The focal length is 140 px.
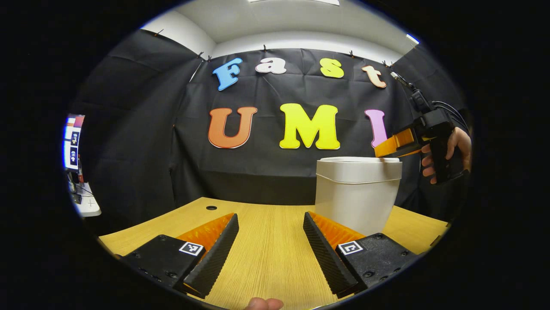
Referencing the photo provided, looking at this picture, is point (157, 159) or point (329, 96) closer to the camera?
point (157, 159)

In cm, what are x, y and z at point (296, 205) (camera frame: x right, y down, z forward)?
(11.5, 25.8, 62.5)

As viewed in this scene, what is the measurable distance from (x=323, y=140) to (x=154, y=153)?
936 millimetres

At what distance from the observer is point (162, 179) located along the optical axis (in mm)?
596

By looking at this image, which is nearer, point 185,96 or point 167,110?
point 167,110

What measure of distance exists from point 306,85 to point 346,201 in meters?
0.799

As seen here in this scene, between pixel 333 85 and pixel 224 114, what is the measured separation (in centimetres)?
72.4

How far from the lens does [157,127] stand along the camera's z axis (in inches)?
21.89

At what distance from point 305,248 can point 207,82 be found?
1130 mm

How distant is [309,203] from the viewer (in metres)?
0.677

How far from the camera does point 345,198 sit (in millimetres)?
221

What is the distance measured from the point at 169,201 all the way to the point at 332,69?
147.1 cm

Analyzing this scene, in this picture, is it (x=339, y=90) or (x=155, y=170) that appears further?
(x=339, y=90)

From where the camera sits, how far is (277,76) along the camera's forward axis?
74.0 cm

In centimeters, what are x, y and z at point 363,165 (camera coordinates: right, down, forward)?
(16.1, 1.4, 20.7)

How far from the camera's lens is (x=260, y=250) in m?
0.275

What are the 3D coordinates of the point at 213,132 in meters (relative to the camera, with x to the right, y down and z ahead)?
(-0.342, -0.168, 0.728)

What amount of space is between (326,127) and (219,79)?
2.624ft

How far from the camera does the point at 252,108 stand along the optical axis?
0.734 m

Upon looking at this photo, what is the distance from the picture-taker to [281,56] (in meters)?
0.759

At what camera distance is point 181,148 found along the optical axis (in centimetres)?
70.3
